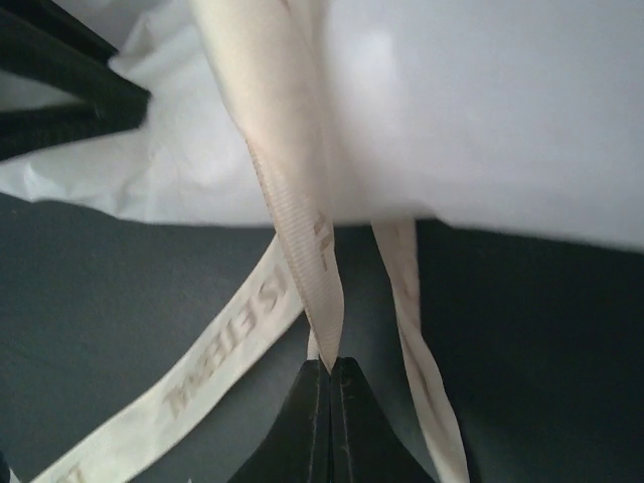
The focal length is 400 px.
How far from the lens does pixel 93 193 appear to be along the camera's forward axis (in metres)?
0.142

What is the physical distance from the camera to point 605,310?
10.7cm

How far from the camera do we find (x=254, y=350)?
138 millimetres

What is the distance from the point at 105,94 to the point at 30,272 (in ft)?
0.332

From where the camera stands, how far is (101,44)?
5.03 inches

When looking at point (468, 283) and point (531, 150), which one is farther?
point (468, 283)

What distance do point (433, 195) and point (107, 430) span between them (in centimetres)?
15.5

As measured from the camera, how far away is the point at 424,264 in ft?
0.400

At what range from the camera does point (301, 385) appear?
0.255ft

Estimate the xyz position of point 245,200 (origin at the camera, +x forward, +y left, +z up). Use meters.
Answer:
(0.124, 0.023, 0.013)

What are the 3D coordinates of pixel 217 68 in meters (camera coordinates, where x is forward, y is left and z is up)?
(0.094, 0.024, 0.042)

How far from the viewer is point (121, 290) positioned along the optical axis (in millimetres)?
158

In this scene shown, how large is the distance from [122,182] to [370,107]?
0.318ft

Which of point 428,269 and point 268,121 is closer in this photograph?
point 268,121

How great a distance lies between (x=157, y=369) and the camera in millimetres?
151

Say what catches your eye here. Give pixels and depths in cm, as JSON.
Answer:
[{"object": "ribbon", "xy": [303, 253], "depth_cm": 9.6}]

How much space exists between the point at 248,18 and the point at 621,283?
11.8 cm

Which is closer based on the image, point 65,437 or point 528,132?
point 528,132
